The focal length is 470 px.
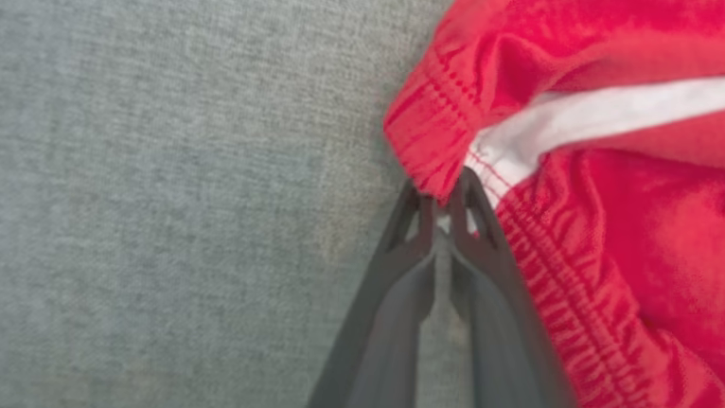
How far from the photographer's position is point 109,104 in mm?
97

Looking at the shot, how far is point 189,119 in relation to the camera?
9.9 centimetres

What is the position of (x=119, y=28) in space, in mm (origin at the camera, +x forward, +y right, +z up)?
(95, -48, 35)

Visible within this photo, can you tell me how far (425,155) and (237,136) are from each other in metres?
0.040

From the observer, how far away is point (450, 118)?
8.6 centimetres

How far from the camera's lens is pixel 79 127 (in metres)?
0.098

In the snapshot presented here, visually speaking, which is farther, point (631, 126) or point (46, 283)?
point (46, 283)

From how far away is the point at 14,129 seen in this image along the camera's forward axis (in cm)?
9.7

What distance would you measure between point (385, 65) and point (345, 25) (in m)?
0.012

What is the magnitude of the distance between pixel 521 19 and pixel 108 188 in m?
0.088

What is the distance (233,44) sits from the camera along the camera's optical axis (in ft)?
0.317

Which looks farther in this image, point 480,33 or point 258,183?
point 258,183

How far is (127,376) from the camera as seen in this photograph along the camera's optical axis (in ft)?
0.359

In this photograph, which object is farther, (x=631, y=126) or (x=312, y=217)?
(x=312, y=217)

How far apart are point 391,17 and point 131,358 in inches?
3.62

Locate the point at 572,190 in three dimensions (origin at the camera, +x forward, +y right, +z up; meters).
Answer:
(0.090, 0.043, 0.003)

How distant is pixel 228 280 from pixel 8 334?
0.045m

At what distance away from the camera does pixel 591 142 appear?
8.5 cm

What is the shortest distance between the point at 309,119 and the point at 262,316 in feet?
0.146

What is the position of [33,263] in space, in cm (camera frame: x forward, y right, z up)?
(10.2, -6.6, -1.2)

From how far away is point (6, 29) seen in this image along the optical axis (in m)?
0.094
